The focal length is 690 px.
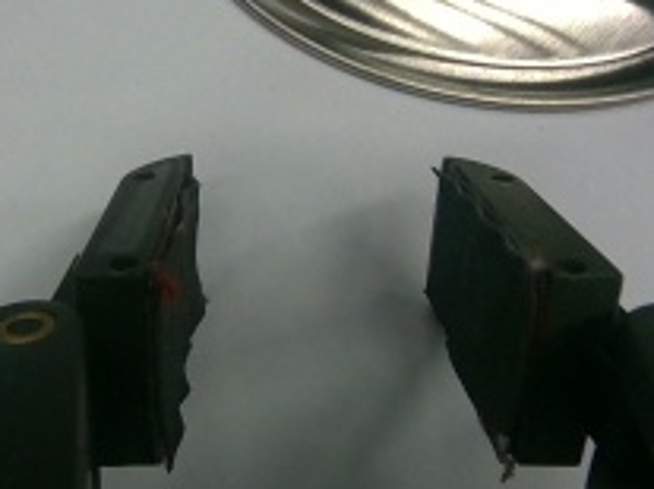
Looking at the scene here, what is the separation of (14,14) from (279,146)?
0.215ft

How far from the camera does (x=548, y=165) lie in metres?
0.129

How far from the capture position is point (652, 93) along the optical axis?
137 mm

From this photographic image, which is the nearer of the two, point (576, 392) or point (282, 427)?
point (576, 392)

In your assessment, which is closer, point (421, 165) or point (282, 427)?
point (282, 427)

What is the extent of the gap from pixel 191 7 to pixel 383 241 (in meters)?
0.066

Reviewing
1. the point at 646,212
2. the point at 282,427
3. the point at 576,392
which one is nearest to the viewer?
the point at 576,392

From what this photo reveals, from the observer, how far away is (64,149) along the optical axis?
121mm

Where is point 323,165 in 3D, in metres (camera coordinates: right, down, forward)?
(-0.001, -0.014, 0.125)

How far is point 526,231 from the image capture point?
77 mm

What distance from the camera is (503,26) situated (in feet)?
0.462

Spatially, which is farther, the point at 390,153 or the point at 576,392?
the point at 390,153

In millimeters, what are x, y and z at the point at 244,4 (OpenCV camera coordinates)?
(-17, -51, 141)

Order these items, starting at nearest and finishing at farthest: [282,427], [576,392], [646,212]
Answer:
[576,392] → [282,427] → [646,212]

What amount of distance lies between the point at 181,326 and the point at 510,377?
0.037 m

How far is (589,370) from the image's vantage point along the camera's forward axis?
7.2 centimetres

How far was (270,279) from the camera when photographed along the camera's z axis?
114 millimetres

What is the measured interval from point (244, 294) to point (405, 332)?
2.6 centimetres

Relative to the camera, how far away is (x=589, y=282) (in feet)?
0.228

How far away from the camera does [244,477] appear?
0.099 metres

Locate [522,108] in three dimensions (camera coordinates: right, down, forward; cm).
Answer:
(3.7, -2.6, 13.3)

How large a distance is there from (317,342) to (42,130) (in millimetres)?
65
